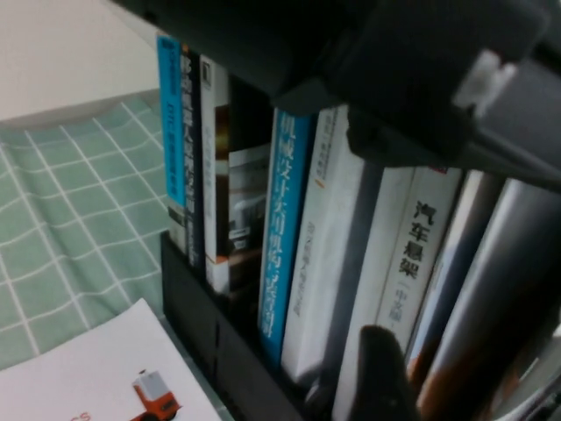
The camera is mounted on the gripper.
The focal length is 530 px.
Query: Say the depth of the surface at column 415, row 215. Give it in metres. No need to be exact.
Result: 0.20 m.
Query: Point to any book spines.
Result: column 289, row 228
